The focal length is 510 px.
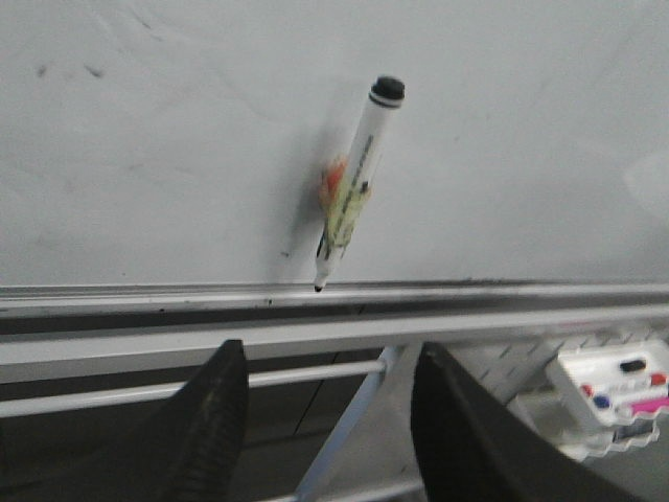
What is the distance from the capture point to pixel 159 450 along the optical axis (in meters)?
0.070

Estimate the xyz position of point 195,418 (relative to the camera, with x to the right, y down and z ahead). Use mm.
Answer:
(-21, 29, 79)

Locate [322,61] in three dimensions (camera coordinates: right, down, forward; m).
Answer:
(-0.006, -0.075, 0.230)

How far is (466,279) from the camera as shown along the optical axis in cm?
39.9

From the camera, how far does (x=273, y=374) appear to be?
1.344 ft

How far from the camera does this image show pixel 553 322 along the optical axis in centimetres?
49.2

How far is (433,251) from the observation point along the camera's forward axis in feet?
1.166

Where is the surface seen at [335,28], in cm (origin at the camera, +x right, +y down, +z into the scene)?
(0.0, -8.6, 22.2)

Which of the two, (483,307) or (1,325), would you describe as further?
(483,307)

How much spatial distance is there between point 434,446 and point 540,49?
0.740 ft

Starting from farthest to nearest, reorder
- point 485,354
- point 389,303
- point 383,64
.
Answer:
point 485,354 → point 389,303 → point 383,64

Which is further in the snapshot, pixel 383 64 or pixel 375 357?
pixel 375 357

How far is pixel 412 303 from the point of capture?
0.396 m

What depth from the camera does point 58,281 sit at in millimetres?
264

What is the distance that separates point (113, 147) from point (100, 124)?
12mm

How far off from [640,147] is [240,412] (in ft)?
1.130

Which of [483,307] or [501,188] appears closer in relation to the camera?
[501,188]

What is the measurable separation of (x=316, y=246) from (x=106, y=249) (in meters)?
0.115

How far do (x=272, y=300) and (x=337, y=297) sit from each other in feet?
0.157

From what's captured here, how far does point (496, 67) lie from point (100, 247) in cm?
21.8

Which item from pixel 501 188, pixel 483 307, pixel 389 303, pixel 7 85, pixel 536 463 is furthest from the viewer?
pixel 483 307

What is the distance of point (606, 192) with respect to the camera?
0.375 m

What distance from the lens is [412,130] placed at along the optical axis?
0.273 meters
